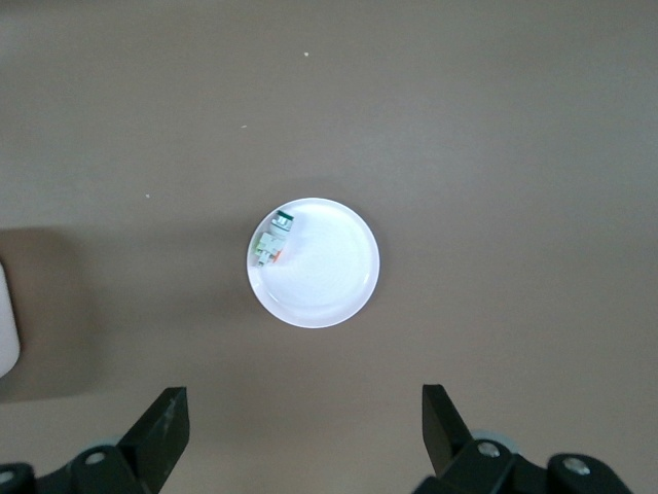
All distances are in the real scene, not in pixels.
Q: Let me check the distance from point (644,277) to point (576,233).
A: approx. 12.5 centimetres
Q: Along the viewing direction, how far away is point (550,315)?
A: approx. 58.7 centimetres
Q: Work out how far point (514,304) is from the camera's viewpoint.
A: approx. 58.5 centimetres
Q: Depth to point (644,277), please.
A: approx. 58.1 centimetres
